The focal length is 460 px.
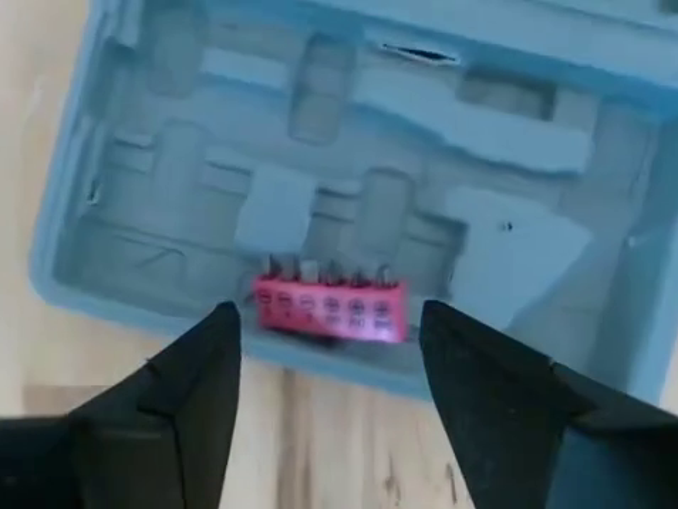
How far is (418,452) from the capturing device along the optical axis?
0.540ft

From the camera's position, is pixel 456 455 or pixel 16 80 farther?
pixel 16 80

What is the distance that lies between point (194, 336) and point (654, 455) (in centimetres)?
6.7

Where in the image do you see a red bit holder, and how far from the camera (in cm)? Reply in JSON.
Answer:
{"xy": [330, 306], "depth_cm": 14.0}

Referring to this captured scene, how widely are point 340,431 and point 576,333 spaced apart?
0.086 meters

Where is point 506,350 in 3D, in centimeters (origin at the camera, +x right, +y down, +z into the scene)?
(2.9, 1.7, 8.3)

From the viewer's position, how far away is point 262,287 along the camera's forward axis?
0.468 ft

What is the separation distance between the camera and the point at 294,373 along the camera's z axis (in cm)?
16.3

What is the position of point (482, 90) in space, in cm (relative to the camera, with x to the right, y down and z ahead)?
(4.7, -5.4, 15.7)

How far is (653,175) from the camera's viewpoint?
0.525 ft

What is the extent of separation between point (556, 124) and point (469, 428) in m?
0.114

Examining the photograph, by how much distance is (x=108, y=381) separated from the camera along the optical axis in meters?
0.159

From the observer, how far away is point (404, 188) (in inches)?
5.99

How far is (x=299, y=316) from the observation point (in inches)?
5.60

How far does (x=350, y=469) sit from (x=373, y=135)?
11.7 cm

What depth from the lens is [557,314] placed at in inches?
6.24

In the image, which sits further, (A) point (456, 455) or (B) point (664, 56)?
(B) point (664, 56)
